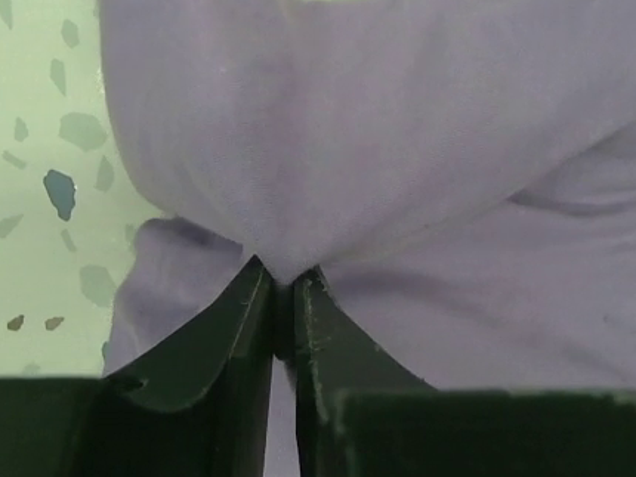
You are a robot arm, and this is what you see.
[request] How should I move, left or right, to get my gripper in line with the lavender cloth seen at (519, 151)?
[reply] right
[request] how far ahead along the gripper direction is the lavender cloth
Measure in mm. A rough figure will do. Leave out the unit.
[reply] 69
